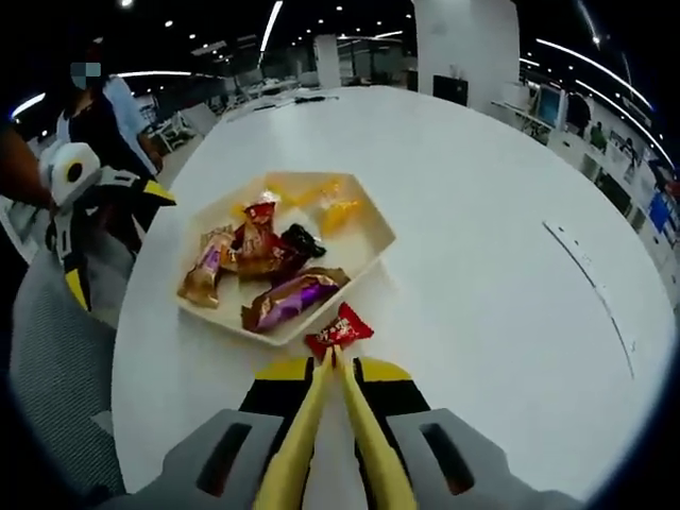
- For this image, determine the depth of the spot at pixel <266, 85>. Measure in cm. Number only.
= 395.4
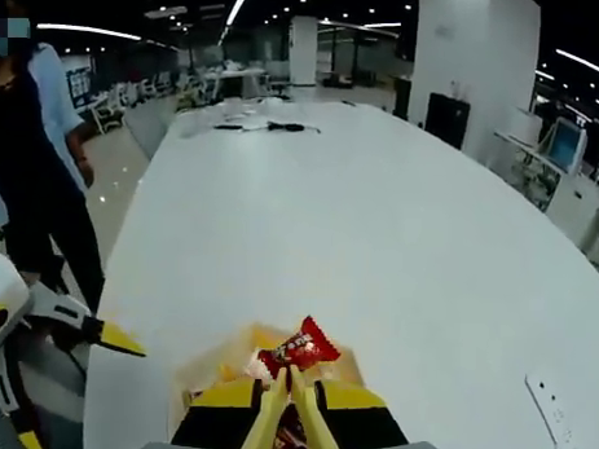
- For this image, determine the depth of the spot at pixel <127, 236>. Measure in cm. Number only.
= 46.7
